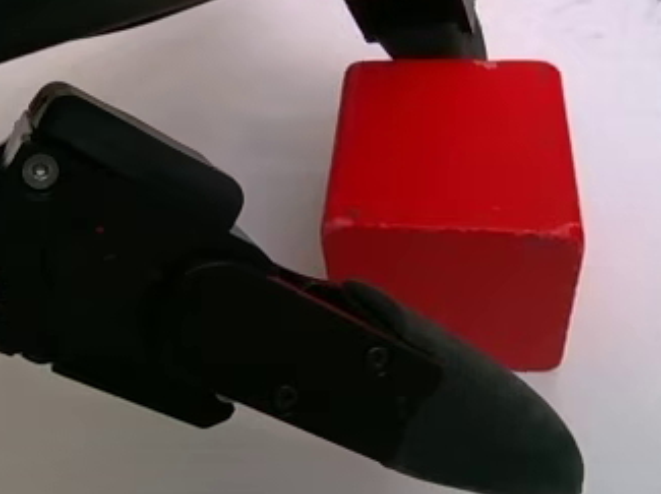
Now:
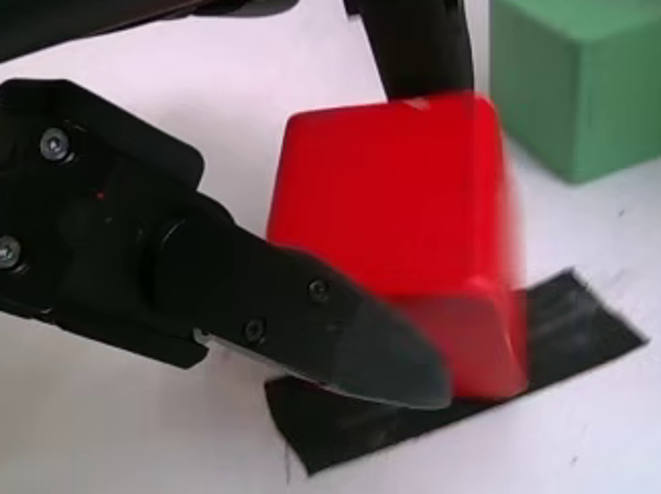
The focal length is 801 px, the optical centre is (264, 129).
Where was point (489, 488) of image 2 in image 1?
out of view
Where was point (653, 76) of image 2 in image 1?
out of view
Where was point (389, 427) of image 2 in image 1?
out of view
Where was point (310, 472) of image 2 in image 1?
out of view
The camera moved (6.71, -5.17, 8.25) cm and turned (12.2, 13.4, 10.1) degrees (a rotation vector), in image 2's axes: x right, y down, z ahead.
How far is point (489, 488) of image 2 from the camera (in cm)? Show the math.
Match in image 1: out of view, so can't triangulate
Estimated depth ≈ 15.0 cm
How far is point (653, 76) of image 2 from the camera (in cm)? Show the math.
Match in image 1: out of view, so can't triangulate
Estimated depth ≈ 19.0 cm
